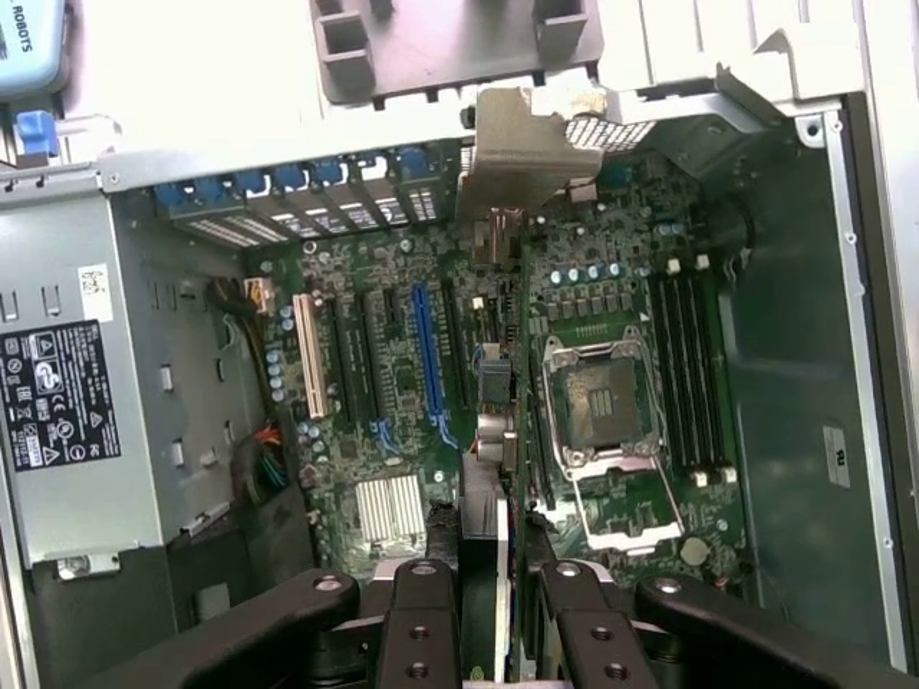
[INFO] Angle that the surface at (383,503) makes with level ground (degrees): 9
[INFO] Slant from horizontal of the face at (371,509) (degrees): 7
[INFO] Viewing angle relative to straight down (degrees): 2
